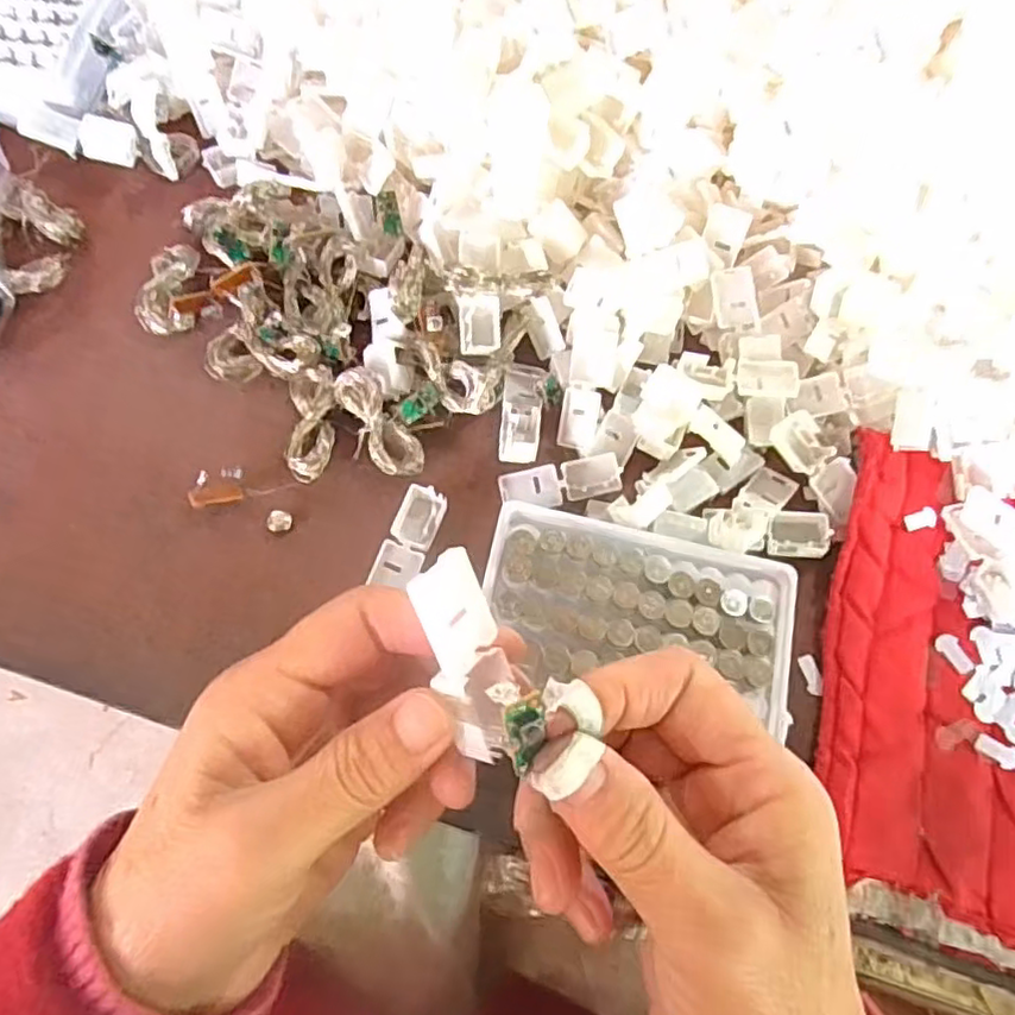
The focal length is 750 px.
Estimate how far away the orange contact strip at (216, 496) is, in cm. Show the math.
Edge pixels: (188, 500), (244, 492)
Actual span ≈ 2.6 cm
Apparent span = √((244 − 188)² + (500 − 492)²) = 57 px
Depth = focal length × actual span ÷ apparent span = 750 × 2.6 ÷ 57 = 34.2 cm
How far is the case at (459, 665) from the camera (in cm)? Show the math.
Edge pixels: (436, 560), (503, 758)
Actual span ≈ 5.5 cm
Apparent span = √((503 − 436)² + (758 − 560)²) = 209 px
Depth = focal length × actual span ÷ apparent span = 750 × 5.5 ÷ 209 = 19.7 cm
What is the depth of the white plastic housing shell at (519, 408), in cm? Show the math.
Edge pixels: (526, 365), (515, 464)
Actual span ≈ 4.8 cm
Apparent span = √((526 − 515)² + (464 − 365)²) = 100 px
Depth = focal length × actual span ÷ apparent span = 750 × 4.8 ÷ 100 = 36.0 cm
